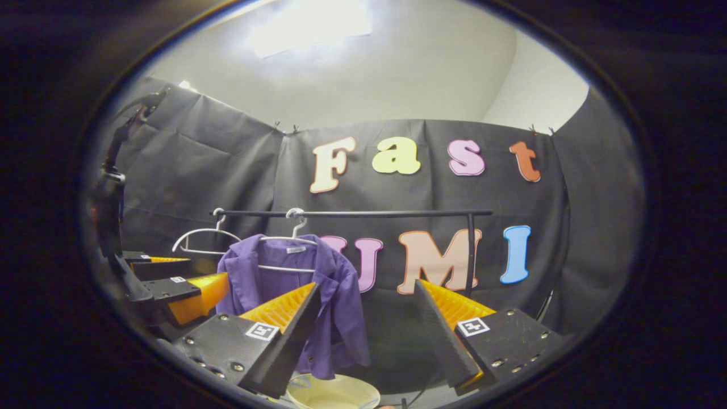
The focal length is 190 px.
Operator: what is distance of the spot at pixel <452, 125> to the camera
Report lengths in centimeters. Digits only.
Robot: 84.0
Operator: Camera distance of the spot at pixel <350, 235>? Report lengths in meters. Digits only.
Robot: 0.805
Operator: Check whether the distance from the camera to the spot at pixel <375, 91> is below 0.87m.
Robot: No.
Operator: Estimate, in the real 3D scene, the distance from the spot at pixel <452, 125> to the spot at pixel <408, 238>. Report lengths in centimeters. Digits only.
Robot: 75.9
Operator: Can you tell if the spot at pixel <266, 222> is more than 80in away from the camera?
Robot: No.
